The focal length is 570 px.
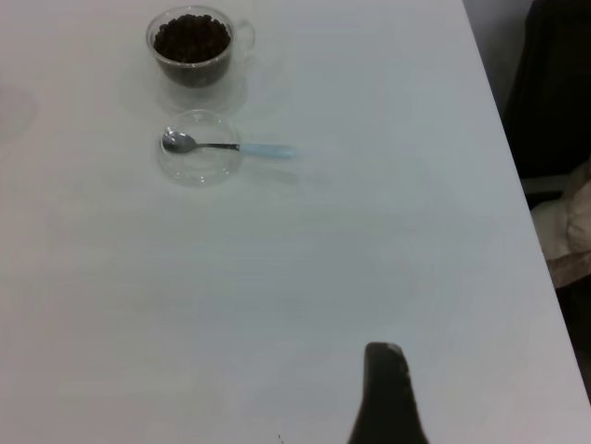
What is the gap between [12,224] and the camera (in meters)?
0.521

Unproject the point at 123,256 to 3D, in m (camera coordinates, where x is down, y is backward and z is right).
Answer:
(0.031, -0.509, -0.154)

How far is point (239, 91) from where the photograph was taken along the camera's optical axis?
61.6cm

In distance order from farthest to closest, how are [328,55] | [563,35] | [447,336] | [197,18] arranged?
[563,35] → [328,55] → [197,18] → [447,336]

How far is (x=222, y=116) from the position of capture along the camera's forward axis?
598mm

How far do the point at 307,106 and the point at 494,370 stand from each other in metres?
0.320

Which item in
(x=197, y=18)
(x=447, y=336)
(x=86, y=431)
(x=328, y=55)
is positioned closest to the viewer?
(x=86, y=431)

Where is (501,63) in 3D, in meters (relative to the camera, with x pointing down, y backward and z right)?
(-0.281, -1.022, 0.365)

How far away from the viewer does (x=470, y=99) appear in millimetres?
622

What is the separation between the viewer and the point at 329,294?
49.7 centimetres

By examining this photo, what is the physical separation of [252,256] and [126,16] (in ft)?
1.153

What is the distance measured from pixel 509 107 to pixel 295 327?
0.706 metres

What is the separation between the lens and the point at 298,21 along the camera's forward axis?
676 millimetres

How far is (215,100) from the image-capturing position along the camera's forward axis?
23.97 inches

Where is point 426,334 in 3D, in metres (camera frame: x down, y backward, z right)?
(0.095, -0.481, 0.111)

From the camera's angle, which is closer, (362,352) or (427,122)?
(362,352)

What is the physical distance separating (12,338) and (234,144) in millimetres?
268

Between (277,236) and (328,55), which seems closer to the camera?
(277,236)

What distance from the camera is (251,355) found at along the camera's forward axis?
0.466 meters

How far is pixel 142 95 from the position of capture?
1.995ft

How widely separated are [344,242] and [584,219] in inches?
19.15

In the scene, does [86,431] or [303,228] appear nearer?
[86,431]

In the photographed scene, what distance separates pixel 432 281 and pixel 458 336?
0.173 ft
